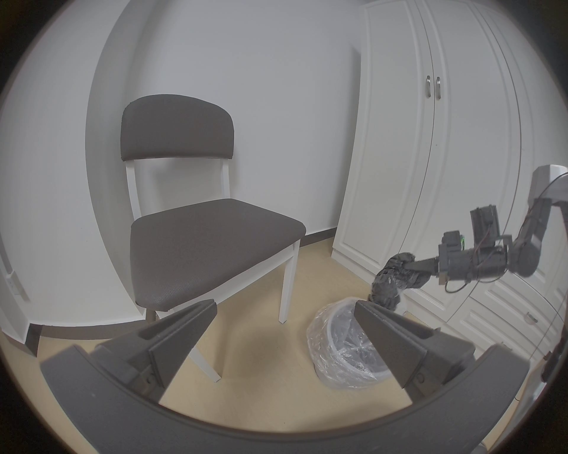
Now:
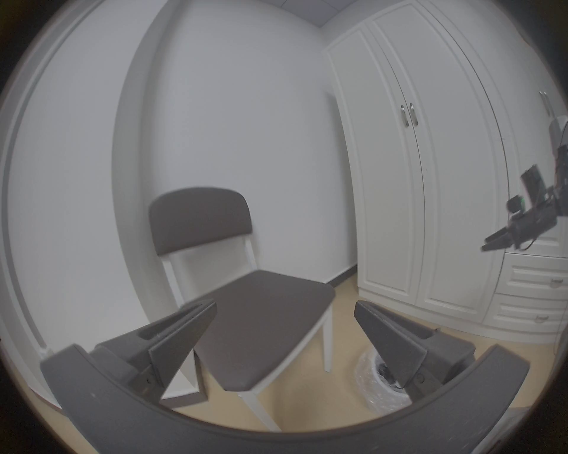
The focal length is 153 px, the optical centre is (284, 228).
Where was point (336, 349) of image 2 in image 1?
[295, 303]
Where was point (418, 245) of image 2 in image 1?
[405, 219]
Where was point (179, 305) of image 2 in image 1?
[136, 218]
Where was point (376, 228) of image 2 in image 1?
[366, 191]
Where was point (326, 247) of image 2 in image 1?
[310, 199]
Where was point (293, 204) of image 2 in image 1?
[285, 142]
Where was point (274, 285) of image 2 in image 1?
[241, 212]
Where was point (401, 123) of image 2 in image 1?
[423, 92]
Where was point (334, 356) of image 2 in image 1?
[291, 309]
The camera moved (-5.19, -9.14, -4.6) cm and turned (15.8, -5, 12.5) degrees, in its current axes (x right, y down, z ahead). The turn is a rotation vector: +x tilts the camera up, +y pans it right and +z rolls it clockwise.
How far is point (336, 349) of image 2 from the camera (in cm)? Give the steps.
Same point in image 1: (295, 303)
Lens distortion: too large to triangulate
Depth by eye: about 60.0 cm
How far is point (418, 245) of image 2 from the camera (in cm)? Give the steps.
Same point in image 1: (405, 219)
Lens distortion: too large to triangulate
Depth by eye: about 59.8 cm
